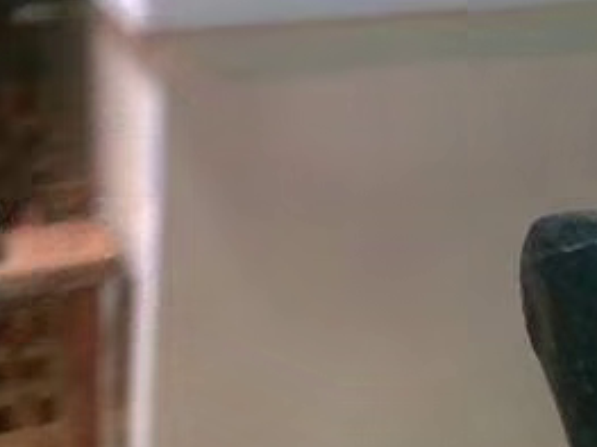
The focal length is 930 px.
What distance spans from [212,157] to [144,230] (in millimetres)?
46

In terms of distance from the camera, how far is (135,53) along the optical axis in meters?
0.363

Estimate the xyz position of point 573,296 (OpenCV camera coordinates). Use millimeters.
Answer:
(26, 7, 92)

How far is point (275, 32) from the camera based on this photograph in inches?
14.44

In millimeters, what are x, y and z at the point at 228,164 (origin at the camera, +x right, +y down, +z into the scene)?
(-31, -25, 396)

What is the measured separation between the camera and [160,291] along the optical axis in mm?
415

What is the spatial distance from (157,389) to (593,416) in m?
0.378

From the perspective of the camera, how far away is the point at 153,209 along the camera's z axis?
0.389 m

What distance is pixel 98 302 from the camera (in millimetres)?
460

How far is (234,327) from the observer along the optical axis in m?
0.451

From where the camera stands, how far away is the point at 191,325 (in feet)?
1.433

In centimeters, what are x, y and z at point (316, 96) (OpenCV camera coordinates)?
(0.7, -5.4, 39.6)

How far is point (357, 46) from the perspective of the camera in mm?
387

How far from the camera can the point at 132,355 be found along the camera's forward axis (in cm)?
45.4

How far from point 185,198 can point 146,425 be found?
5.32 inches

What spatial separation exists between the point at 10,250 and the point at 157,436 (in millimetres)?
120
